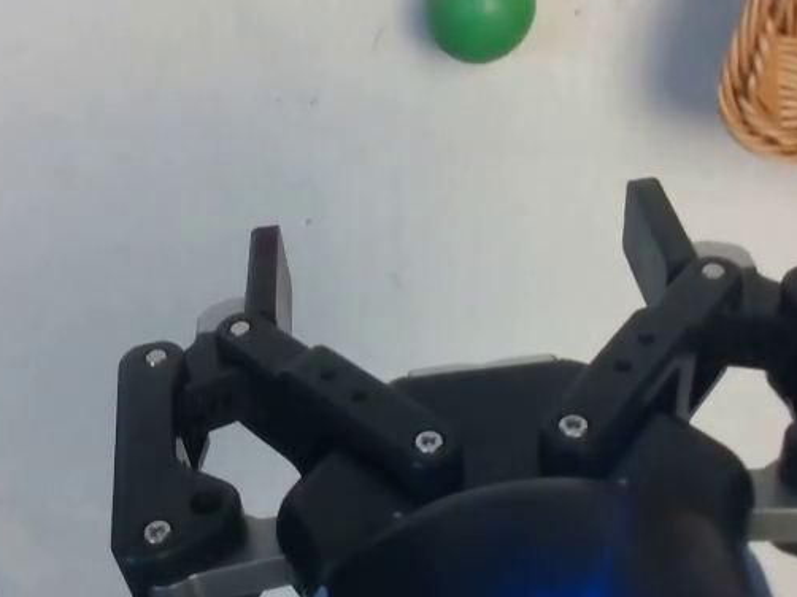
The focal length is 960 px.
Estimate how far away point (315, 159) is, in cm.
45.8
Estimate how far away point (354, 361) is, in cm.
53.6
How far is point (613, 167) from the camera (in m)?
0.453
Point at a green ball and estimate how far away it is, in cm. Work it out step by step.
Pixel: (480, 5)
Opposite edges: (426, 12), (534, 12)
Size in pixels = 534 - 426 = 108 px
True size ≈ 4.2 cm
Distance from the camera = focal length × true size / size in pixels = 960 × 4.2 / 108 = 37.3 cm
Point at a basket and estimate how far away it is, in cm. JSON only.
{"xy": [780, 92], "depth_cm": 37.6}
